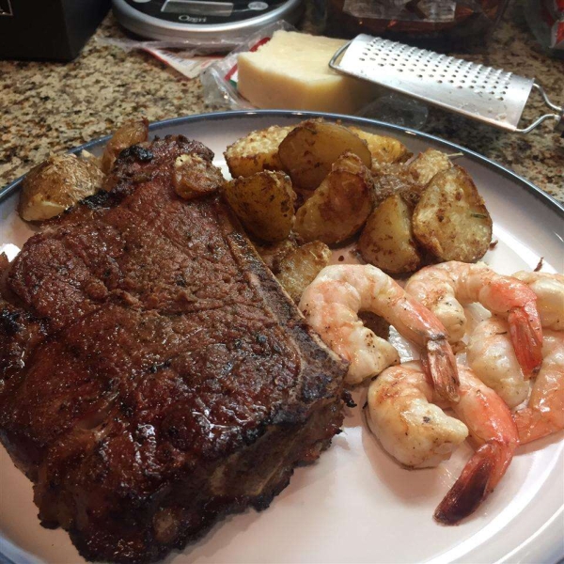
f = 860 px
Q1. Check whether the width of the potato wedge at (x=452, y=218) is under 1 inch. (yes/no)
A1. no

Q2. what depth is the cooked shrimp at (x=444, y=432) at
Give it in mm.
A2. Its depth is about 369 millimetres.

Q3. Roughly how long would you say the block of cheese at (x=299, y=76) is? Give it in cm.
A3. Looks like 9.4 centimetres.

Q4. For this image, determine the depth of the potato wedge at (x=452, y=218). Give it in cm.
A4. Maybe 44.6 centimetres.

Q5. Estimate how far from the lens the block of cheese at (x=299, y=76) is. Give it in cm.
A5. The block of cheese at (x=299, y=76) sits about 55.6 centimetres away.

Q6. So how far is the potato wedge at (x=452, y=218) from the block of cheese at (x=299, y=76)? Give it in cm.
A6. ~16.7 centimetres

